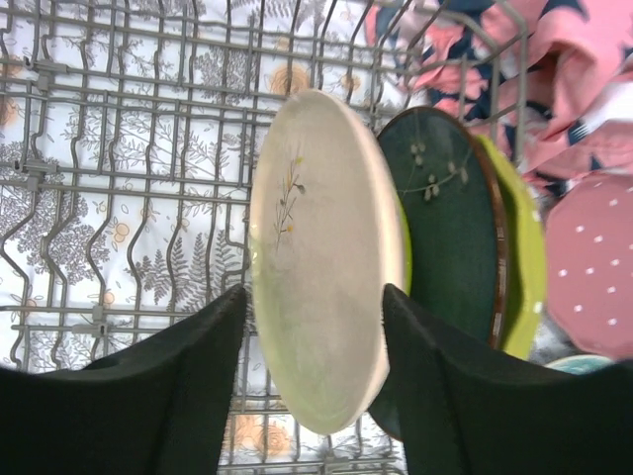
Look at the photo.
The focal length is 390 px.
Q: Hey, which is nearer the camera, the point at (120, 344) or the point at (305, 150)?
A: the point at (305, 150)
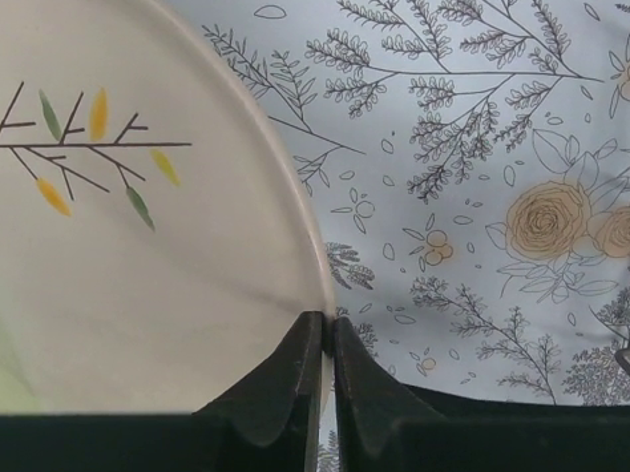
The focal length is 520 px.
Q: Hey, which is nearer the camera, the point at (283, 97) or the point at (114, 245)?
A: the point at (114, 245)
